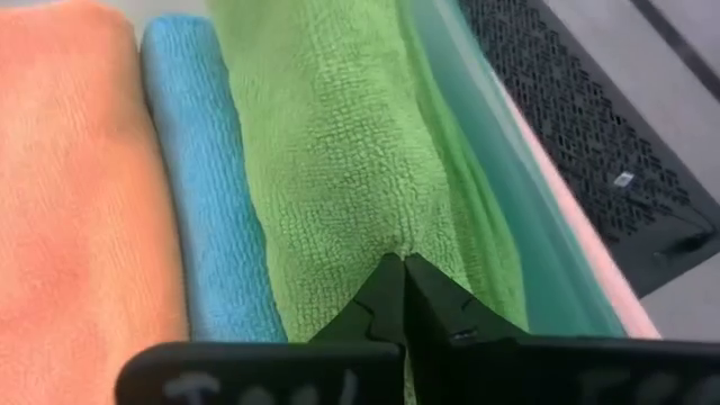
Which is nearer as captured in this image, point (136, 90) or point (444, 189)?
point (444, 189)

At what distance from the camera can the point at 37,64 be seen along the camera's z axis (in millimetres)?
157

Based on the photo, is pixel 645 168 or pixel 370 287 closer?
pixel 370 287

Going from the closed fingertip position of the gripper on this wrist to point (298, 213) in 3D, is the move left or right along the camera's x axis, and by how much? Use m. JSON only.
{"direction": "left", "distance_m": 0.032}

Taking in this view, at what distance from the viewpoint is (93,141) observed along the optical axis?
5.90 inches

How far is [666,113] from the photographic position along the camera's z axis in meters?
1.128

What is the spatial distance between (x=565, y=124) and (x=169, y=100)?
51.1cm

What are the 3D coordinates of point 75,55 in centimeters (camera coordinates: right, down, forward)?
(-12.7, -6.6, 15.9)

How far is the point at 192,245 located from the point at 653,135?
598mm

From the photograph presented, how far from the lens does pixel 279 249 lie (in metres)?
0.128

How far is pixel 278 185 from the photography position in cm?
12.9

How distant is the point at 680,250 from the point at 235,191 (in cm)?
55.4

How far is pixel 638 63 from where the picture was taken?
1195 mm

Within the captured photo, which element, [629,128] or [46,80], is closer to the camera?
[46,80]

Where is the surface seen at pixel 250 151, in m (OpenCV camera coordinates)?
(-0.042, -0.020, 0.138)

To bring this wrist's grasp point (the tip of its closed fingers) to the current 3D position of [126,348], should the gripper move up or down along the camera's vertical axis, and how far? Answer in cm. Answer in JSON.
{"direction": "down", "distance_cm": 3.3}

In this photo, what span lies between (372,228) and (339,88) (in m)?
0.049

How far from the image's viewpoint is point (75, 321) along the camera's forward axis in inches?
5.25

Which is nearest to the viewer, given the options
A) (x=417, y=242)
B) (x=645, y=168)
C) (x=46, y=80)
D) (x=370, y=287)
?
(x=370, y=287)

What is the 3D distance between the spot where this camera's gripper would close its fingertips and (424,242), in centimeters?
1.5

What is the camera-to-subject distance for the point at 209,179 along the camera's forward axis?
0.469 feet

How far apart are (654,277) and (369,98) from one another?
505 millimetres

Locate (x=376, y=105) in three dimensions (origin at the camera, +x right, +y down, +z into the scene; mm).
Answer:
(5, -34, 125)

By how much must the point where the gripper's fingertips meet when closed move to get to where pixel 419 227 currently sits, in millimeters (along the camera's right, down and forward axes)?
(8, -11, 9)

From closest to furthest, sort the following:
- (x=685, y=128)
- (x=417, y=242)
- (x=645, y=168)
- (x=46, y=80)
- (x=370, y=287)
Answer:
(x=370, y=287), (x=417, y=242), (x=46, y=80), (x=645, y=168), (x=685, y=128)

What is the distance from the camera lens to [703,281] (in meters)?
0.889

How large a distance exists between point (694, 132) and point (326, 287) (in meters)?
1.449
